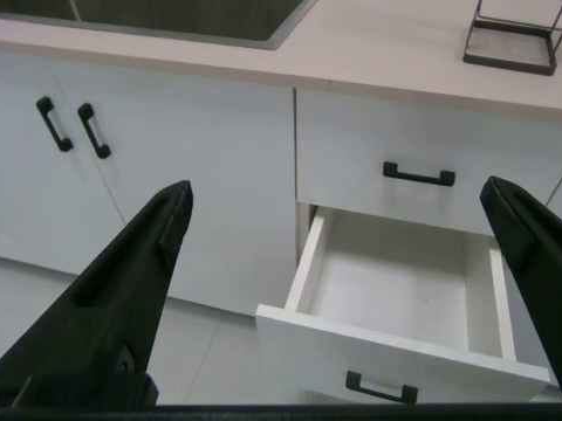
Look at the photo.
The depth of point <61, 170> exceeds that of point <491, 282> by 0.205m.
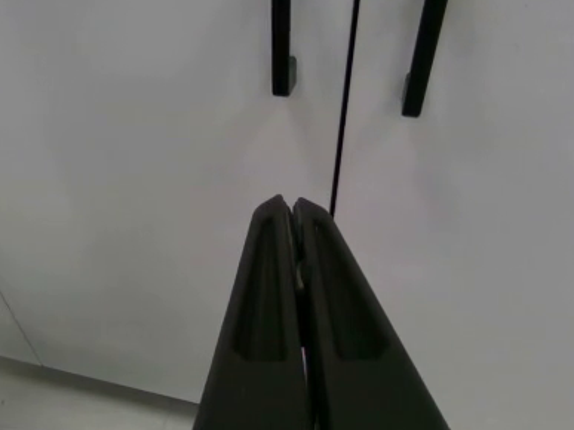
The depth of point <454, 261> exceeds that of point <467, 70> by 0.095m.
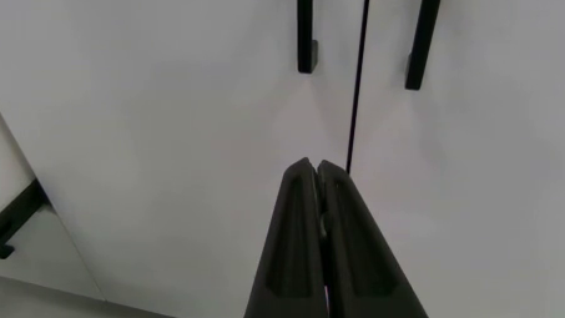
The depth of point <145, 267> exceeds that of point <256, 115> by 0.220m.
